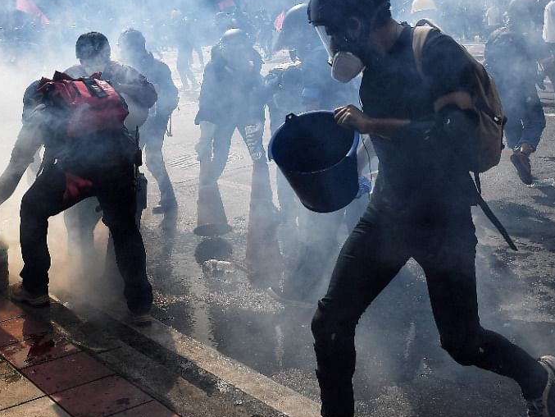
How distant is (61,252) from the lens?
598 centimetres

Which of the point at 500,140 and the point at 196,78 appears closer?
the point at 500,140

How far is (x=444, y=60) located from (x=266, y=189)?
377 centimetres

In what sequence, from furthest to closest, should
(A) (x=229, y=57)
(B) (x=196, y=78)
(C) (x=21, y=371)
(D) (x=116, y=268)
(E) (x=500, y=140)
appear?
(B) (x=196, y=78) > (A) (x=229, y=57) > (D) (x=116, y=268) > (C) (x=21, y=371) > (E) (x=500, y=140)

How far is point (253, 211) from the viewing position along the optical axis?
6.26 m

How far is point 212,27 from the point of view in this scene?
21476mm

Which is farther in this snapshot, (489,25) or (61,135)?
(489,25)

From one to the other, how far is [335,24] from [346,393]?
4.41 ft

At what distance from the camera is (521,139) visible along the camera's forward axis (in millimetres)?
7225

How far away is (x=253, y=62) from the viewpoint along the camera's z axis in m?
7.03

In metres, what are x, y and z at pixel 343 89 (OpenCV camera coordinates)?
(0.45, -0.81, 5.61)

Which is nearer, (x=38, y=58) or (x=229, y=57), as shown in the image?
(x=229, y=57)

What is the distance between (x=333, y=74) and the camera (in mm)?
2953

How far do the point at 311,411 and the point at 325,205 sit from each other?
100cm

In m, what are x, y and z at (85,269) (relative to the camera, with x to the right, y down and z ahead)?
(-1.31, 0.42, 5.59)

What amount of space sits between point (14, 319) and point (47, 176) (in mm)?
810

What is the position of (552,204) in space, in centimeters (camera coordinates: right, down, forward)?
(233, -3, 694)

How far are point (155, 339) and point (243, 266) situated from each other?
4.57 feet

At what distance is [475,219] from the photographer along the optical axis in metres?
6.68

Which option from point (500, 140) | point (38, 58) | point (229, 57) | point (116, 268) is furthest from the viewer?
point (38, 58)

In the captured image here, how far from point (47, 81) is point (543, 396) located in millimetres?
3019

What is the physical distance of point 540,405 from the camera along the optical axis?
3.21 metres

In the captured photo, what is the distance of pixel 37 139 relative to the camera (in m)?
4.72
